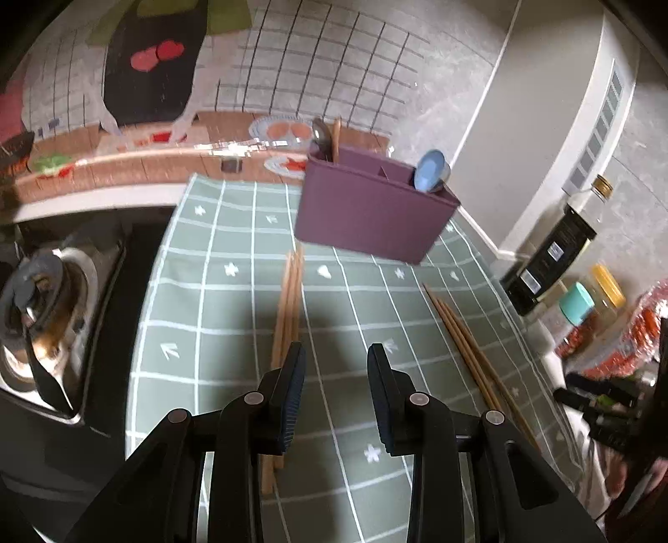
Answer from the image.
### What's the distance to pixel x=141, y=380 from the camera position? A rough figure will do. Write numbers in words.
Fourteen centimetres.

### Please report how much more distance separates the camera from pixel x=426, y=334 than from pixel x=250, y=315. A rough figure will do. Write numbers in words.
Four centimetres.

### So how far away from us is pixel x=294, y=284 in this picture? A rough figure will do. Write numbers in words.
Twenty-six centimetres.

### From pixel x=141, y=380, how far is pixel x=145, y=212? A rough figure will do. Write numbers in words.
Twenty-three centimetres.

